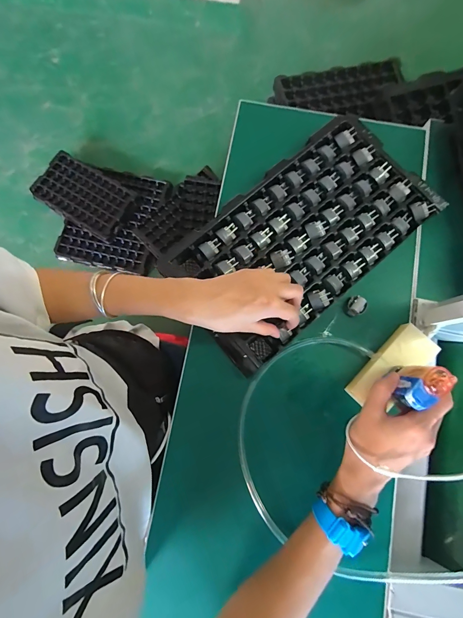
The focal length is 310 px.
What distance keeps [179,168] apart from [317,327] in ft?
3.843

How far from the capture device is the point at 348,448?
33.4 centimetres

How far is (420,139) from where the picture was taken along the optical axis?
0.477 m

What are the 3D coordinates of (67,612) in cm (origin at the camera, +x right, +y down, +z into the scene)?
(-11.4, 21.1, 21.2)

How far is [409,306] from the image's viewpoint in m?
0.426

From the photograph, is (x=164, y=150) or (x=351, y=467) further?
(x=164, y=150)

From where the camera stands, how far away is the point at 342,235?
1.388 feet

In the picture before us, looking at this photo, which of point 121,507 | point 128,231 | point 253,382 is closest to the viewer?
point 121,507

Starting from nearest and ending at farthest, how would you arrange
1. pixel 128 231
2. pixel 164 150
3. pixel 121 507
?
pixel 121 507 < pixel 128 231 < pixel 164 150

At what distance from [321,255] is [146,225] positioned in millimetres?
831

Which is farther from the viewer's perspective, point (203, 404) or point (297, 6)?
point (297, 6)

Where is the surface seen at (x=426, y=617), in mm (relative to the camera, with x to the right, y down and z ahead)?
(226, 358, 356)

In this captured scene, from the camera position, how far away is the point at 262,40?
1.463 m

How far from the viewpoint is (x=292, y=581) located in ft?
0.997

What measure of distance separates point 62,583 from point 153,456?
0.612 ft

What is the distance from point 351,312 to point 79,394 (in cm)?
34.4

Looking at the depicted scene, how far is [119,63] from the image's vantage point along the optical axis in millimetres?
1412

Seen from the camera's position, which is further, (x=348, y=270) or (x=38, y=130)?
(x=38, y=130)

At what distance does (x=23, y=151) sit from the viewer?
1.365 m

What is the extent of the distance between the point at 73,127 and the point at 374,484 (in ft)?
5.752

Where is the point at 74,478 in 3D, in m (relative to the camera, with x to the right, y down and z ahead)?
(-0.125, 0.135, 0.244)

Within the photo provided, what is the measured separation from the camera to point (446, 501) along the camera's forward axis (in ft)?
1.515

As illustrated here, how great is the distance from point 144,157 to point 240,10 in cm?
88.3
